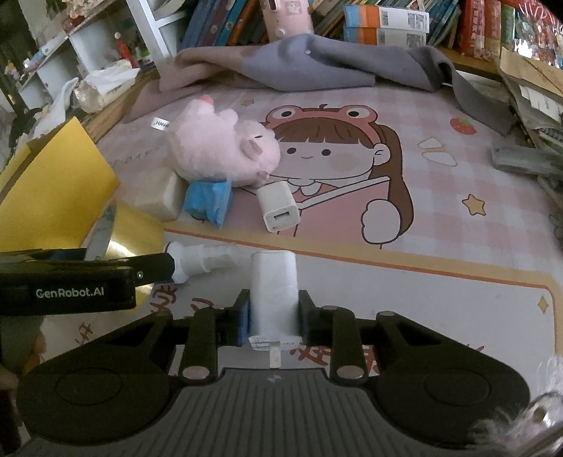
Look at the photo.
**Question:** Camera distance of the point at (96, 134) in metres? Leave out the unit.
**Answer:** 0.437

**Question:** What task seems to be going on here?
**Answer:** The gripper seems to be picking up or moving small objects on a table covered with a cartoon-print mat.

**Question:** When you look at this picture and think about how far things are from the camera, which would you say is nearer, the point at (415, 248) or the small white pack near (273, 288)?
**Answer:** small white pack near (273, 288)

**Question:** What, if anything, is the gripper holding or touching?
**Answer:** The gripper has a small white block-shaped object between its black jaws.

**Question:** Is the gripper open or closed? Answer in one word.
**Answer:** Closed

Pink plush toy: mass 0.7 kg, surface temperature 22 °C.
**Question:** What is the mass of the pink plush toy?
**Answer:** The pink plush toy has a mass of 0.7 kg.

